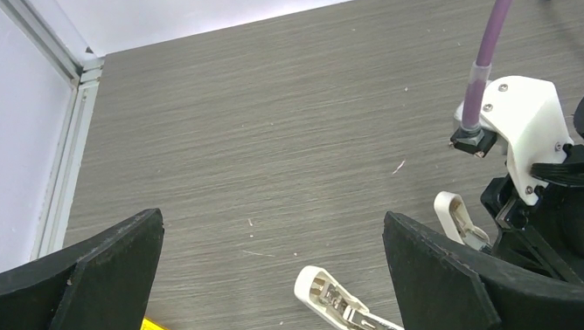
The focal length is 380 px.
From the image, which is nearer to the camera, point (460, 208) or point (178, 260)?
point (460, 208)

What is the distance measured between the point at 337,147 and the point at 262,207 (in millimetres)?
121

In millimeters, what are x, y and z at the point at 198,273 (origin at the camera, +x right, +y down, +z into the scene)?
(-104, 121, 415)

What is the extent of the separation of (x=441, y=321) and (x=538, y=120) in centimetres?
18.9

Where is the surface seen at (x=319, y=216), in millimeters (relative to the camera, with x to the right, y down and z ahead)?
(31, 59, 431)

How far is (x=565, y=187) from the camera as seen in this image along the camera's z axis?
242 mm

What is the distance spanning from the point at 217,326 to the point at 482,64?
33.3cm

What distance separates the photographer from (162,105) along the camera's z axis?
565 millimetres

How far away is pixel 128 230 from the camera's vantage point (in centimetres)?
11.6

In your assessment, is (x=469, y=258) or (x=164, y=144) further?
(x=164, y=144)

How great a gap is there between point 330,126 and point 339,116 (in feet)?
0.07

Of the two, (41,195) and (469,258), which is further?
(41,195)

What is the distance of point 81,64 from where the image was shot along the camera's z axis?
671mm

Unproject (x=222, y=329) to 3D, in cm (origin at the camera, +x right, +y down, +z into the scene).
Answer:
(-7.1, 16.9, 37.9)

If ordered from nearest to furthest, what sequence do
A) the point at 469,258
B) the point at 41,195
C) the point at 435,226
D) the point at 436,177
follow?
the point at 469,258, the point at 435,226, the point at 436,177, the point at 41,195

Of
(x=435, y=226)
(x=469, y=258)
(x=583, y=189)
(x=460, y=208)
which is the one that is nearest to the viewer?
(x=469, y=258)

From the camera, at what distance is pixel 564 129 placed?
9.84 inches

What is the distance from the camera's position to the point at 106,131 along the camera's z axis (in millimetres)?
554

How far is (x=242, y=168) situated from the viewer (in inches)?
18.98

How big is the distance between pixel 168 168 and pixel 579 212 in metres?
0.43

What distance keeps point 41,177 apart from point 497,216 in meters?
0.60

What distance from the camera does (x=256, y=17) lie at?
64.1cm

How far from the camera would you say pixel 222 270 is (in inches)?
16.27
